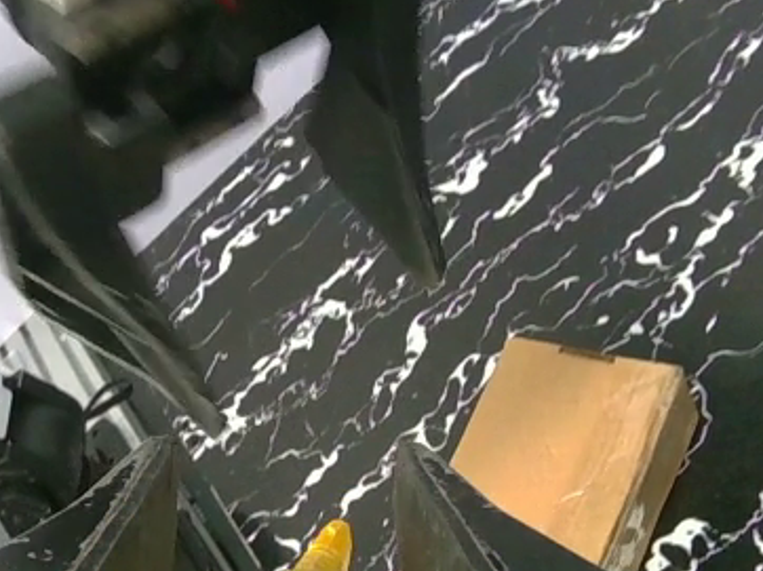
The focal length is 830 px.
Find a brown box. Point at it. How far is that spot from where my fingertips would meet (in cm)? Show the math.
Where the fingertips would meet: at (285, 458), depth ≈ 14.9 cm
Brown box: at (574, 441), depth ≈ 40.2 cm
Forward = object depth - fingertip depth = 40.2 - 14.9 = 25.3 cm
Right of the fingertips ≈ 13.8 cm
Down from the fingertips ≈ 2.5 cm
Straight-line distance = √(forward² + right² + down²) = √(25.3² + 13.8² + 2.5²) = 28.9 cm
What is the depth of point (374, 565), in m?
0.101
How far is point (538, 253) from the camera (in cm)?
54.1
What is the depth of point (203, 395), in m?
0.247
